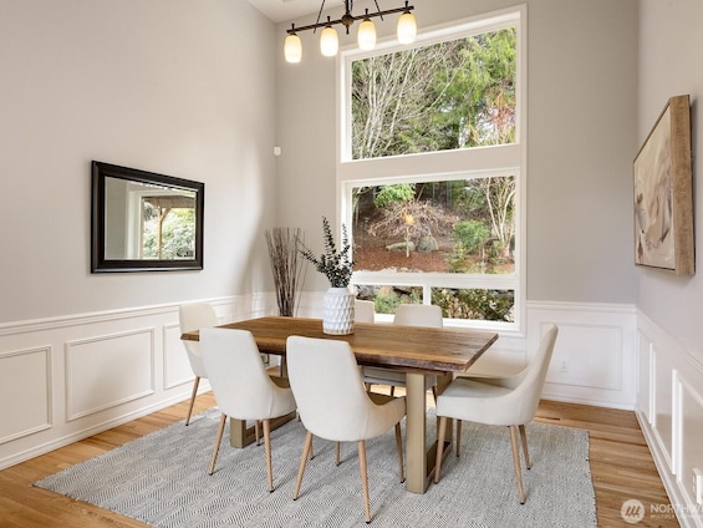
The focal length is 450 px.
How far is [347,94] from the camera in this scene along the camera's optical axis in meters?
4.80

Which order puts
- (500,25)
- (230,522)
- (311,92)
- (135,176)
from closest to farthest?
(230,522) → (135,176) → (500,25) → (311,92)

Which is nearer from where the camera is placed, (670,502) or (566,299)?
(670,502)

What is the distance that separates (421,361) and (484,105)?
2.95 m

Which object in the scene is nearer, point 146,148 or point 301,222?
point 146,148

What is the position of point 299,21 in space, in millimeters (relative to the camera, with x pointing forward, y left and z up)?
(4976, 580, 2670)

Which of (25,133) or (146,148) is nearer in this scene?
(25,133)

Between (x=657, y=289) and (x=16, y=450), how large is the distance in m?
3.91

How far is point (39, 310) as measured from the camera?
274cm

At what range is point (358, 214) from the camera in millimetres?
4813

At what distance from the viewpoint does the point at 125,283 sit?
3316 mm

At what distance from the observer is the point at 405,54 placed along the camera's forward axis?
457 cm

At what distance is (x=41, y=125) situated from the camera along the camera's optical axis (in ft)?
8.97

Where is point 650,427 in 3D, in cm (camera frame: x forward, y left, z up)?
(293, -189, -104)

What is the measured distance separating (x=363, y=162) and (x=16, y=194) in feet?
9.86

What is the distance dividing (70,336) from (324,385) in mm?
1943

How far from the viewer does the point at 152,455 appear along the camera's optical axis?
2.76m

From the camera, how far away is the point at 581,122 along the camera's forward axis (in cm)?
378

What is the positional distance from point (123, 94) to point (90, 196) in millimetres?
833

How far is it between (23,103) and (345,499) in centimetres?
290

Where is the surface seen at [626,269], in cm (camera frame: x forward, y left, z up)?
(367, -218, -4)

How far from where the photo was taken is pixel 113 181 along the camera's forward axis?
3173 millimetres

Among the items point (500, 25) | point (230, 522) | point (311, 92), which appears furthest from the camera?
point (311, 92)
